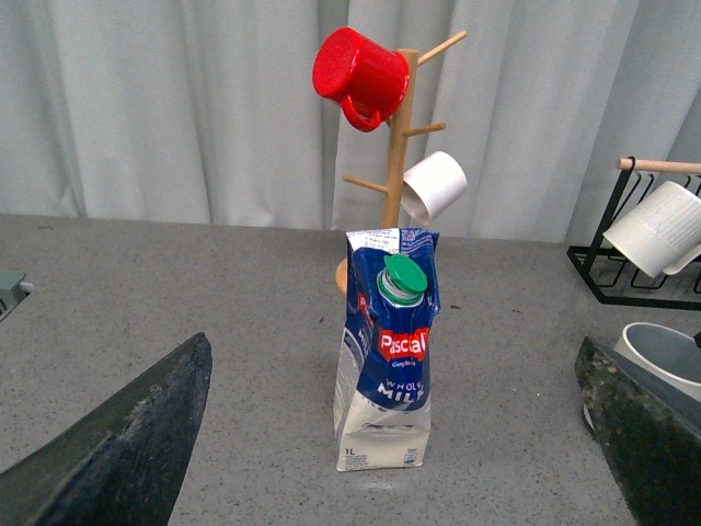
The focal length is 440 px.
How far should the hand move laterally to line up with the red mug?
Left 0.002 meters
What is the fingertip distance to the milk?
a) 0.174 meters
b) 0.330 meters
c) 0.625 meters
d) 1.182 meters
a) 0.174 meters
I'm the arm. In my wrist camera, how far is the red mug above or below where I'm pointing?
a) down 0.022 meters
b) up 0.022 meters
b) up 0.022 meters
Forward distance along the approach axis, fingertips to the red mug?
a) 0.213 meters
b) 0.353 meters
b) 0.353 meters
